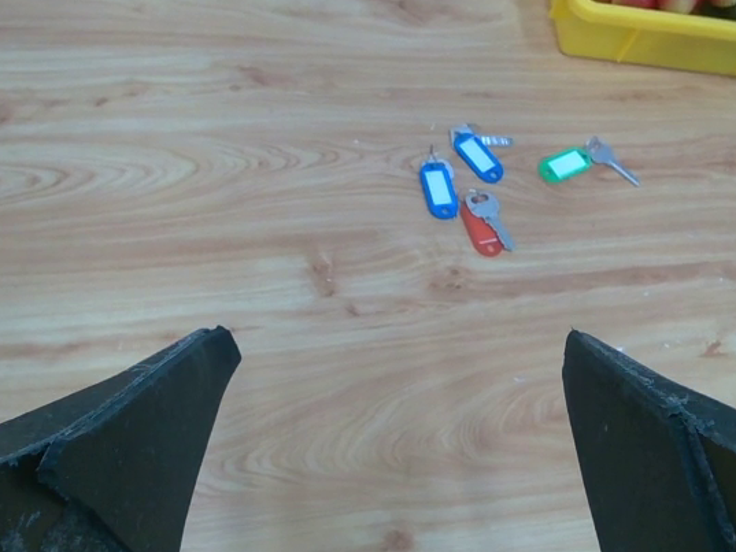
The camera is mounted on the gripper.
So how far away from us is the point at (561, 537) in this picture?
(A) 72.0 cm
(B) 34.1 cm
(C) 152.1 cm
B
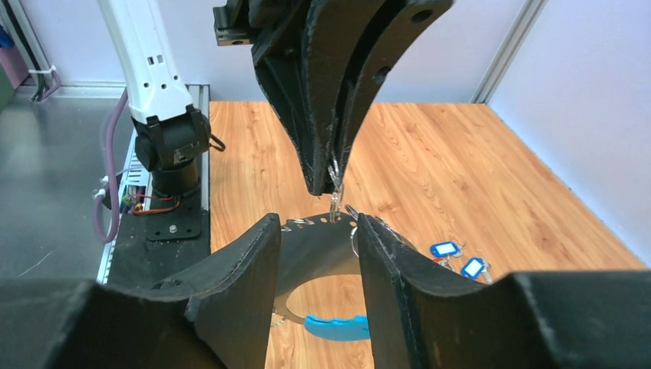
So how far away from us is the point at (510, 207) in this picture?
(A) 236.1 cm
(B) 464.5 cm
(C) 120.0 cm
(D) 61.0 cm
D
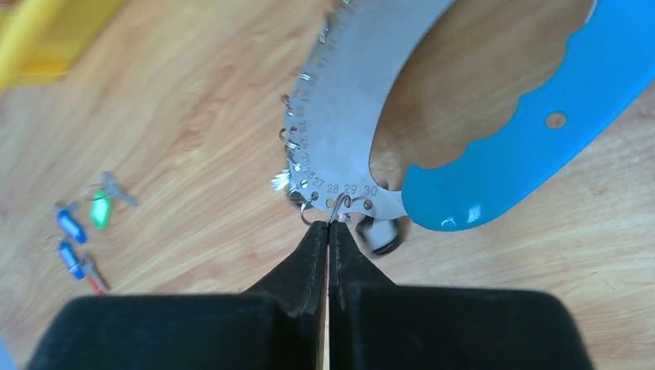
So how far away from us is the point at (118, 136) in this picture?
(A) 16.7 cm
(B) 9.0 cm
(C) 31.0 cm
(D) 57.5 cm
C
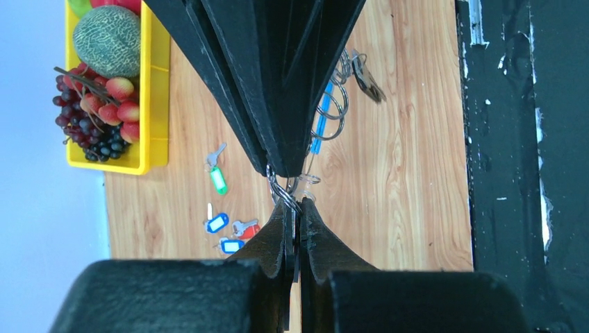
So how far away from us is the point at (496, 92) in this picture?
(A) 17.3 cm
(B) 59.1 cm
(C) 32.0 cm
C
